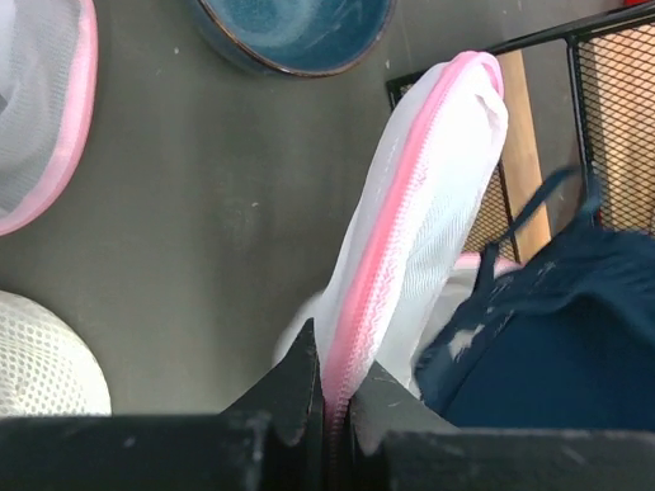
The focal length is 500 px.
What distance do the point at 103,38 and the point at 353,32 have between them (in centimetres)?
14.9

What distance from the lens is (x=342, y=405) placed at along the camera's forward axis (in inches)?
3.41

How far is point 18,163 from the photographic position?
25.0cm

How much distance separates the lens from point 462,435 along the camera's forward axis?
3.3 cm

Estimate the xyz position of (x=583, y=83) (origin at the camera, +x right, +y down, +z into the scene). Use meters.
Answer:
(0.141, -0.089, 0.274)

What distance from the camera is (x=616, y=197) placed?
295 millimetres

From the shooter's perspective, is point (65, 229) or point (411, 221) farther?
point (65, 229)

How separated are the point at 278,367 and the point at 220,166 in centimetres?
24.6

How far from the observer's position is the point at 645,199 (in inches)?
12.21

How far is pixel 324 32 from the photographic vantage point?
333mm

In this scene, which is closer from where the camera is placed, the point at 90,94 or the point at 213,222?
the point at 90,94

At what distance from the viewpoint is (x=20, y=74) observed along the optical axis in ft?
0.783

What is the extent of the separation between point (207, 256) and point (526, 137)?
0.332 m

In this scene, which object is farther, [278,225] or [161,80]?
[278,225]

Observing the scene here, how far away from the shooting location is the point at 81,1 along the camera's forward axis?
0.250m

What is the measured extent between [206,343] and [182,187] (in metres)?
0.105

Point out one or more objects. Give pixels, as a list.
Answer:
- laundry bag (418,229)

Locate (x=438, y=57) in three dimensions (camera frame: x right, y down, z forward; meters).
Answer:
(0.095, -0.160, 0.428)
